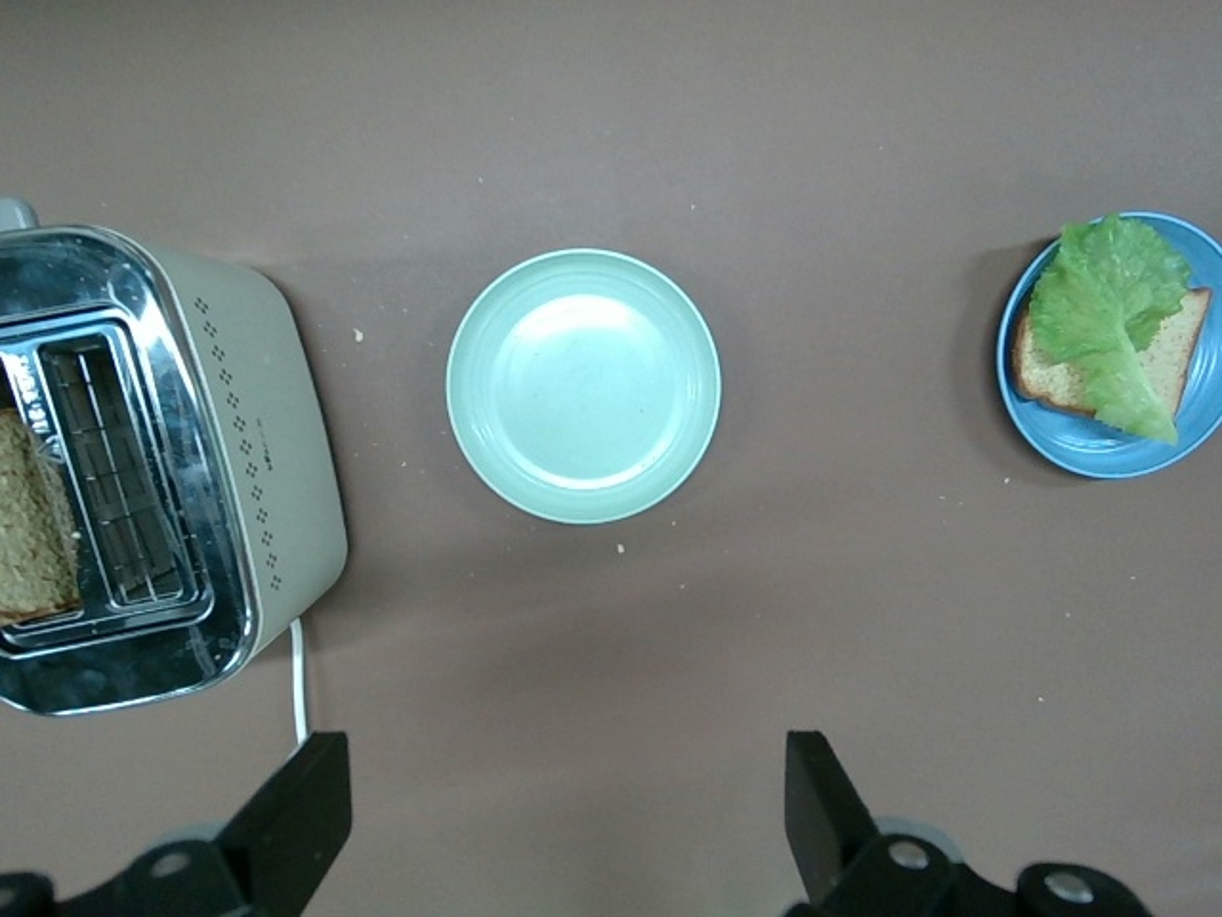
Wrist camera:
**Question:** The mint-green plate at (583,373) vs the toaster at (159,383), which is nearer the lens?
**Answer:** The toaster

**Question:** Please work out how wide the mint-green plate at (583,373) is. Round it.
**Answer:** 20 centimeters

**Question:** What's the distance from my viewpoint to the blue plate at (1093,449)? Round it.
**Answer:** 57 centimeters

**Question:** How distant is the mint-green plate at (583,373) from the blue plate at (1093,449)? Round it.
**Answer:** 40 centimeters

